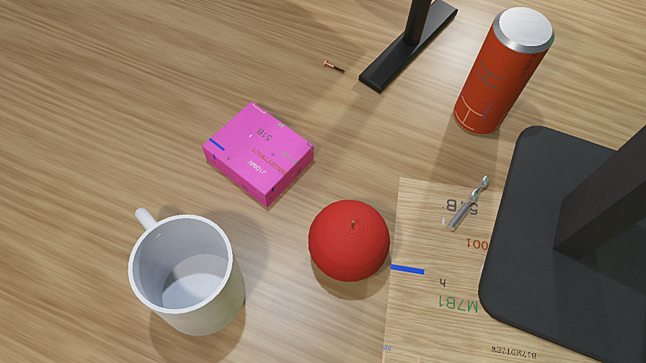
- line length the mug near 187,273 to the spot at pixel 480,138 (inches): 13.0
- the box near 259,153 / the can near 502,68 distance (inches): 9.3
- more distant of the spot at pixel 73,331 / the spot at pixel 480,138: spot at pixel 480,138
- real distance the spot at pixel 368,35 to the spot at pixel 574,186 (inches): 11.2
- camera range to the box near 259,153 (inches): 18.7
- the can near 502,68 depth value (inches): 17.0
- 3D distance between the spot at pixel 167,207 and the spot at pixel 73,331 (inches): 5.3
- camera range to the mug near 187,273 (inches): 17.4
